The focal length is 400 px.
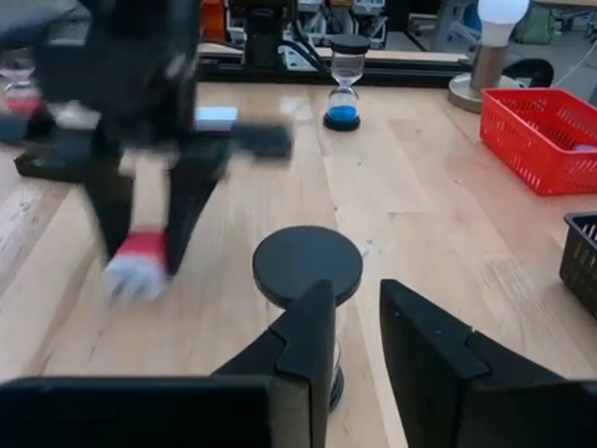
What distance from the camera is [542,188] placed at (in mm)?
383

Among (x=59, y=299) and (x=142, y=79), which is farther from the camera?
(x=59, y=299)

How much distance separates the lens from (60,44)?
178mm

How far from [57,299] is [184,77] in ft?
0.544

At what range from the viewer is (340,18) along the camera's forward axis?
2078 mm

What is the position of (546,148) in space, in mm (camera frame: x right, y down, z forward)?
(230, -70, 363)

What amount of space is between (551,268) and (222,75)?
0.479 metres

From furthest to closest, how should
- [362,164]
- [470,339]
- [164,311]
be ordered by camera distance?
[362,164] → [164,311] → [470,339]

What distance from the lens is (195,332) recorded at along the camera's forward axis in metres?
0.252

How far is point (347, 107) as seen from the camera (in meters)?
0.480

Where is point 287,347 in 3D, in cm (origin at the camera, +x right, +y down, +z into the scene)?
(-0.2, 2.1, 6.8)

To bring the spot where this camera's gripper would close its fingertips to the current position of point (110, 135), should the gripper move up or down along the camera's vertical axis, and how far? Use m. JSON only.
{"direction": "up", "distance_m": 0.071}

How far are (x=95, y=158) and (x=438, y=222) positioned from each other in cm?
26.8

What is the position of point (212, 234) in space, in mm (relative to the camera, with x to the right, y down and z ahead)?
(-69, 9, 327)

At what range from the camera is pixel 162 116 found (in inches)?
8.91

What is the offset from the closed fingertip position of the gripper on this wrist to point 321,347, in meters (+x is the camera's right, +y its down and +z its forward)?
(-0.011, 0.002, -0.039)

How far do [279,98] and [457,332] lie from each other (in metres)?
0.515

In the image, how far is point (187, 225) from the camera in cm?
25.0

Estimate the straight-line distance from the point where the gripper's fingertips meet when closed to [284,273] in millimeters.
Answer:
56

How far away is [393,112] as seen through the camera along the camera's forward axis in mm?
533

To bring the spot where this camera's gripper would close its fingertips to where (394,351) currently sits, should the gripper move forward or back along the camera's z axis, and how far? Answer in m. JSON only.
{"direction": "back", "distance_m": 0.019}

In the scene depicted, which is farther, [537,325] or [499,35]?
[499,35]

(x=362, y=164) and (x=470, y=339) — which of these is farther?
(x=362, y=164)

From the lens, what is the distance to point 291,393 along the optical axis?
43 millimetres

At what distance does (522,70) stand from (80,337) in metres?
0.661

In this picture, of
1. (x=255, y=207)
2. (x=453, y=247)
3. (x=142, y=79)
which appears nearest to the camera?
(x=142, y=79)

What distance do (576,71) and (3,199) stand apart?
374.6cm
